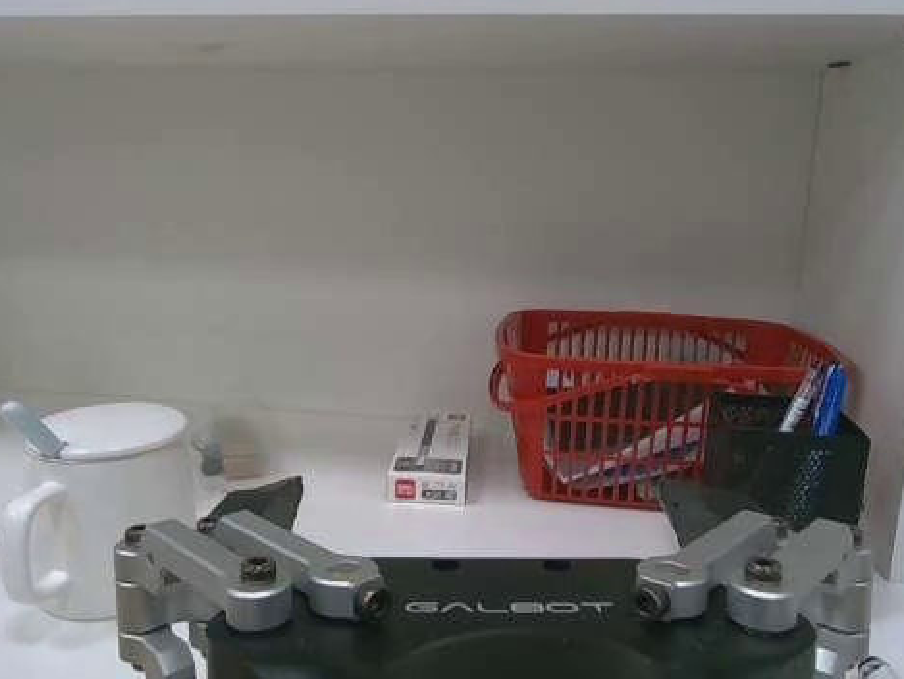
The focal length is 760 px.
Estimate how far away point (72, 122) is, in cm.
71.6
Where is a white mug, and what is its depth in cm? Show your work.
Location: (122, 473)
Opposite edges: (91, 407), (102, 619)
Size in the image = √((102 - 91)² + (619 - 407)²) = 212 px
True size ≈ 11.7 cm
Depth = focal length · true size / size in the image = 760 · 11.7 / 212 = 41.9 cm
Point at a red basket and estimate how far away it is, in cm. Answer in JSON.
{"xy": [611, 390], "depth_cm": 51.2}
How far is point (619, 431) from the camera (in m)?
0.524
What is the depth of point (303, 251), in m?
0.709
